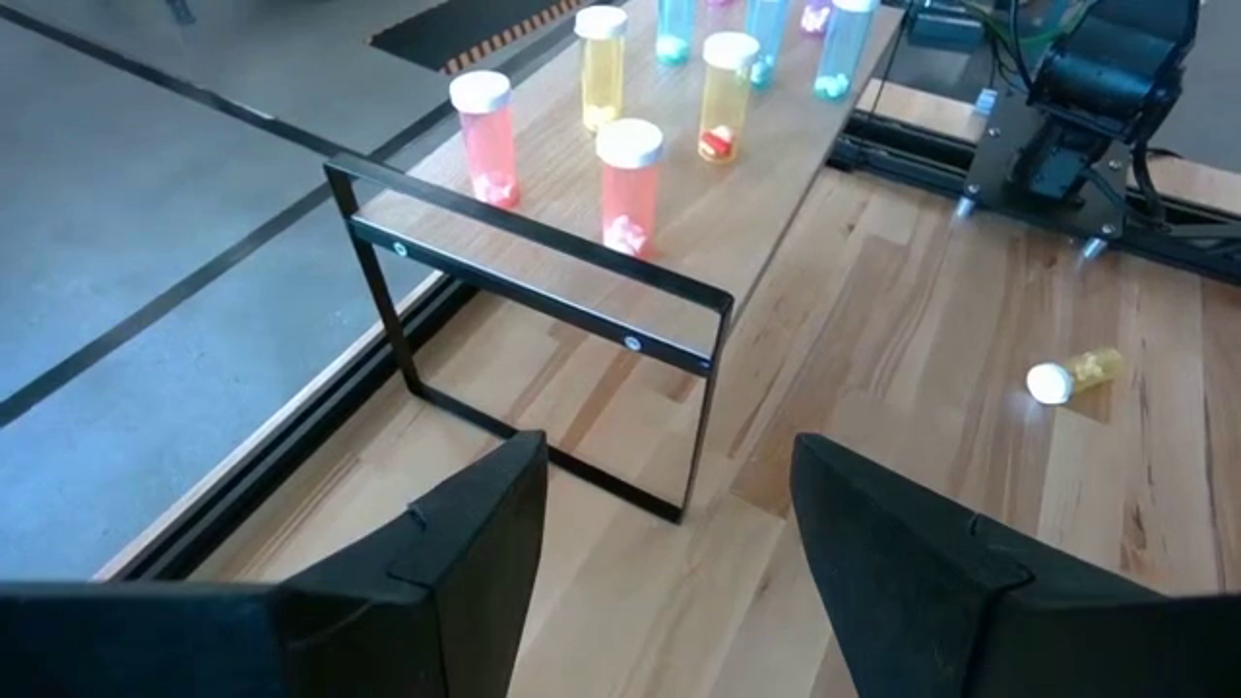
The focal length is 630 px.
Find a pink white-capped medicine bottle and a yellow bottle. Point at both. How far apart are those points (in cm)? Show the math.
Pink white-capped medicine bottle: at (479, 90), depth ≈ 27.8 cm
Yellow bottle: at (730, 47), depth ≈ 30.8 cm
Gap across the image ≈ 12.1 cm
Depth gap = 30.8 − 27.8 = 3.0 cm
Total distance = √(gap across the image² + depth gap²) = √(12.1² + 3.0²) = 12.5 cm
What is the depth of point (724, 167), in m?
0.343
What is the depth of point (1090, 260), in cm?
51.9
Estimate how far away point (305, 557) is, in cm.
35.1
